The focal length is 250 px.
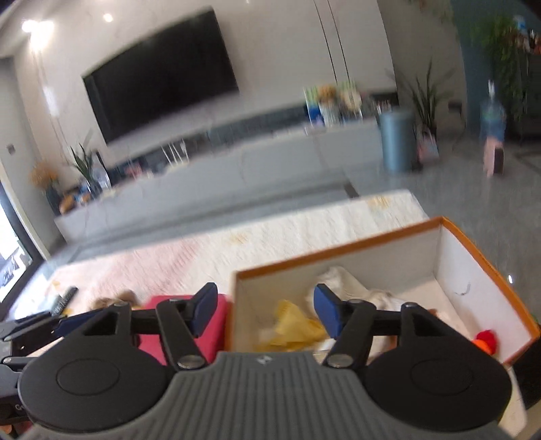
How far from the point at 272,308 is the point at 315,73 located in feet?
5.63

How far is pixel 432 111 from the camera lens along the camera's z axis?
1.41 metres

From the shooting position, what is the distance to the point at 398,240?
0.29 metres

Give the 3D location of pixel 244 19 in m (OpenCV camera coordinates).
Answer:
(-0.153, -1.432, 1.291)

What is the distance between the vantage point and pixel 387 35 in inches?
50.52

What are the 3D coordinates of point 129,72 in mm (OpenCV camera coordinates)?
(-1005, -1139, 1387)

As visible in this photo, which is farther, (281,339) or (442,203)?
(442,203)

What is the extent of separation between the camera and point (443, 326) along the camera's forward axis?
2.54 inches

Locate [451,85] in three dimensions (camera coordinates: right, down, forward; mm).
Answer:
(1515, -1185, 1413)

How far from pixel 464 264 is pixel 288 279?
0.750 ft

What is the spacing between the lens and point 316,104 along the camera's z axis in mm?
1609

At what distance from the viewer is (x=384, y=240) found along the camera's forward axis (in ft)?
0.96

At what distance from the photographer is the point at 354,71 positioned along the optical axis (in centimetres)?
147.8

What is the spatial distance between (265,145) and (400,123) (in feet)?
2.85

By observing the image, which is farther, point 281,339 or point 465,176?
point 465,176

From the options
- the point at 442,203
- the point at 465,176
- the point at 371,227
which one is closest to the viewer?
the point at 371,227

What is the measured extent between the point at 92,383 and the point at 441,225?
0.37m

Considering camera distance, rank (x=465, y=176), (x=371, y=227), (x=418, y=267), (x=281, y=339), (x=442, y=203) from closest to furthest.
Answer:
1. (x=281, y=339)
2. (x=418, y=267)
3. (x=371, y=227)
4. (x=442, y=203)
5. (x=465, y=176)

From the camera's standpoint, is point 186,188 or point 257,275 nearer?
point 257,275

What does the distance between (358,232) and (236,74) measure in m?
1.56

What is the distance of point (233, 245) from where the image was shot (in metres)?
0.56

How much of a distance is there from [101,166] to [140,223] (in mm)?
692

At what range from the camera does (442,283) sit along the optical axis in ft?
0.99
